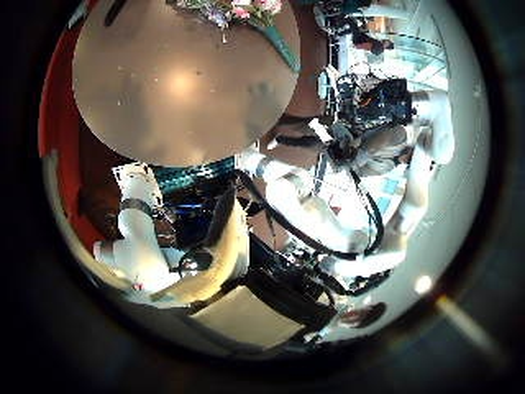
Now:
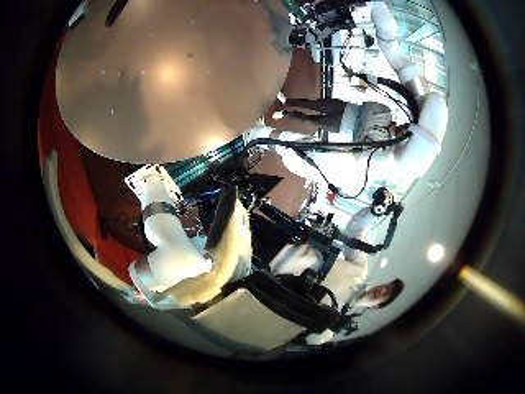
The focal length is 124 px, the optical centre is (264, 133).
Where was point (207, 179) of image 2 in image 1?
[190, 192]
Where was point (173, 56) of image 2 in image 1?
[183, 70]
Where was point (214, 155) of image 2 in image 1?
[203, 170]
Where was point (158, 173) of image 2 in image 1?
[145, 173]
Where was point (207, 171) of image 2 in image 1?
[192, 184]
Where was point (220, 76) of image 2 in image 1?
[222, 97]
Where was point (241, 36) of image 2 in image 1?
[249, 64]
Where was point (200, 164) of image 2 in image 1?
[187, 176]
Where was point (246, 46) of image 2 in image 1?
[252, 74]
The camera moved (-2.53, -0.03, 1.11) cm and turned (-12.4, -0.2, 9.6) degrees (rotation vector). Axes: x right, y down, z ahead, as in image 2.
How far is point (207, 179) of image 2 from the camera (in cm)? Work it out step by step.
In image 1: (190, 192)
Lens distortion: too large to triangulate
Estimated depth ≈ 43.8 cm
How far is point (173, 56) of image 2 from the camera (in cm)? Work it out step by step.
In image 1: (183, 70)
Lens distortion: too large to triangulate
Estimated depth ≈ 21.3 cm
